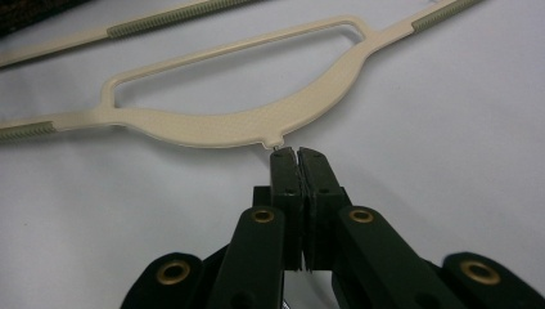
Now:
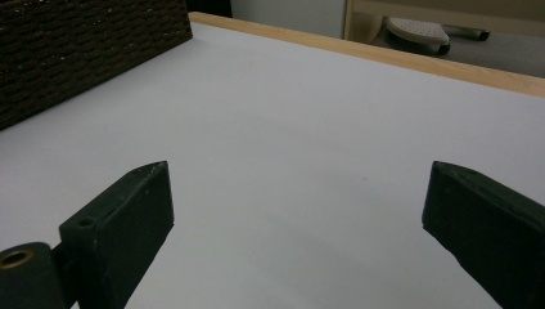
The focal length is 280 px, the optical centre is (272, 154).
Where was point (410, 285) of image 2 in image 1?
out of view
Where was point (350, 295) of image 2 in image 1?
out of view
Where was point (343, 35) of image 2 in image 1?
out of view
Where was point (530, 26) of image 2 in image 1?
out of view
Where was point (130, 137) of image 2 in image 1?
[135, 161]
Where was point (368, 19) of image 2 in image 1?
out of view
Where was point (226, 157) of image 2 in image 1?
out of view
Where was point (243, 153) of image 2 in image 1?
out of view
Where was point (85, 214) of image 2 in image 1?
on the gripper
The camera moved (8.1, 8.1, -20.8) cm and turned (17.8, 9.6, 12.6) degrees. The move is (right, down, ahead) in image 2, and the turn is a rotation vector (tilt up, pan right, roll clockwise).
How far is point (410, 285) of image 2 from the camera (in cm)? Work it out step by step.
Match in image 1: out of view, so can't triangulate
Depth ≈ 18.7 cm
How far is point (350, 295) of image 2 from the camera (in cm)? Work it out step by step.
Match in image 1: out of view, so can't triangulate
Depth ≈ 18.5 cm
